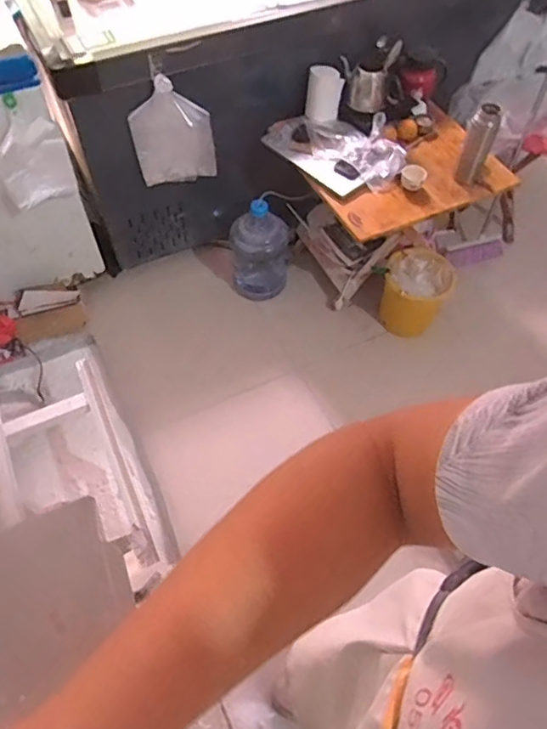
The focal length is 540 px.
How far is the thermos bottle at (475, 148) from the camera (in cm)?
162.3
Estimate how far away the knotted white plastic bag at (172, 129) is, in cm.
165.8
